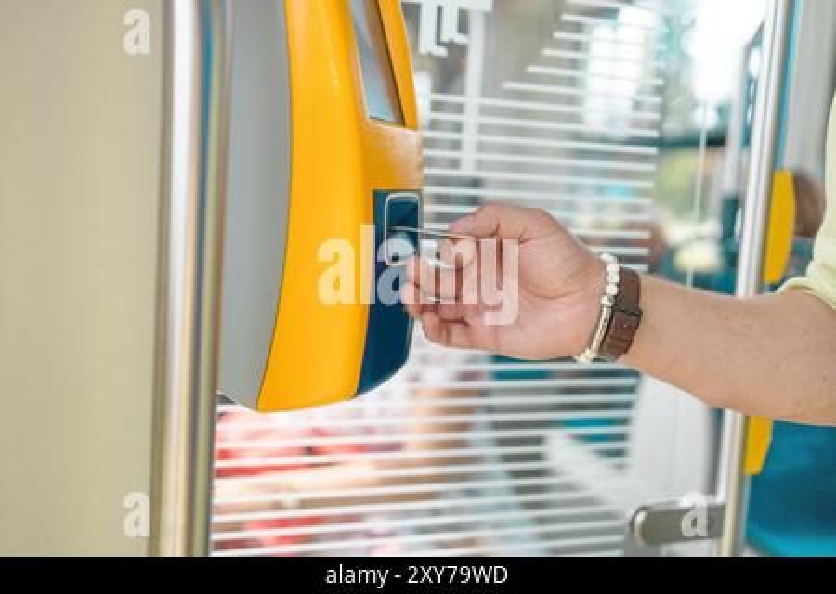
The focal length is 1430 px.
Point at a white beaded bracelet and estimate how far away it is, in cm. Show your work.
Location: (604, 310)
Opposite edges: (587, 364), (617, 258)
Span in the image = √((617 - 587)² + (364 - 258)²) = 110 px
Real span ≈ 6.5 cm
Distance = focal length · real span / span in the image = 1430 · 6.5 / 110 = 84.5 cm
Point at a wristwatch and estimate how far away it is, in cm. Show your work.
Location: (623, 318)
Opposite edges: (612, 361), (634, 271)
Span in the image = √((634 - 612)² + (361 - 271)²) = 93 px
Real span ≈ 5.4 cm
Distance = focal length · real span / span in the image = 1430 · 5.4 / 93 = 83.0 cm
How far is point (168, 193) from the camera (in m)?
0.726
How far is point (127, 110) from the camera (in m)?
0.970
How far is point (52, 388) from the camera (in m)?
0.981
